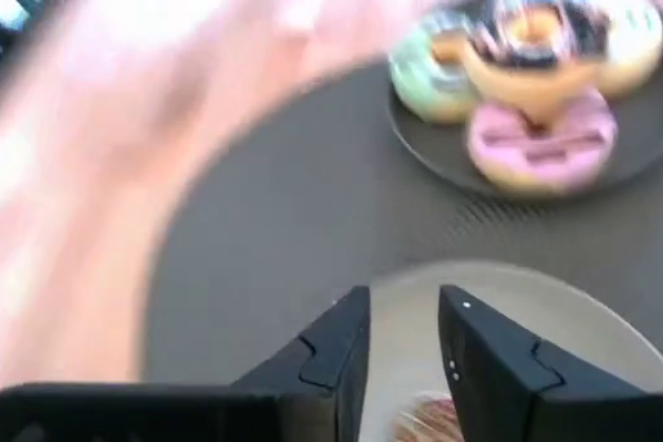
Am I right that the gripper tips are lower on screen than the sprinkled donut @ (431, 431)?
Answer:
no
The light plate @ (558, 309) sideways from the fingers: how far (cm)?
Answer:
right by 9.7
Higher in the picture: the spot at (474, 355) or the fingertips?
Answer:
the fingertips
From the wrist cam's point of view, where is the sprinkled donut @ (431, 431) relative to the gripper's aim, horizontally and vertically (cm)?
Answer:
right by 2.6 and down by 10.0
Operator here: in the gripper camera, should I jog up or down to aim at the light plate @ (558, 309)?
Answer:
down
